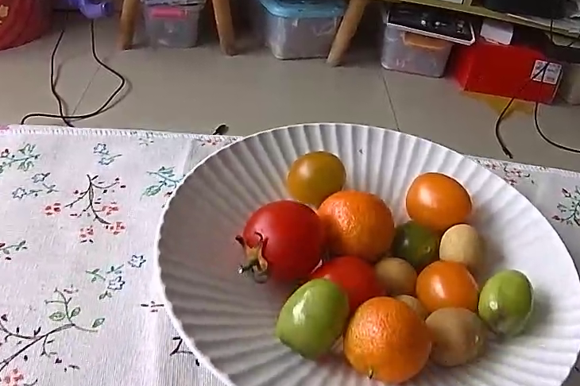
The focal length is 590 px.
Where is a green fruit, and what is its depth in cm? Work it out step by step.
Pixel: (317, 310)
Edge pixels: (291, 349), (337, 285)
Span in pixels = √((337 − 291)² + (349 − 285)²) = 79 px
Physical span ≈ 3.1 cm
Depth = focal length × physical span / span in pixels = 590 × 3.1 / 79 = 23.2 cm
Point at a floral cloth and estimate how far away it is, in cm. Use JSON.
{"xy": [8, 288], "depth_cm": 28.5}
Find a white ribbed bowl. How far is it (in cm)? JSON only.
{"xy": [224, 314], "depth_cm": 24.8}
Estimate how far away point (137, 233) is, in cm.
31.9
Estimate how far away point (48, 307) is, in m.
0.279
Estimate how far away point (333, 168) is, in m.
0.297
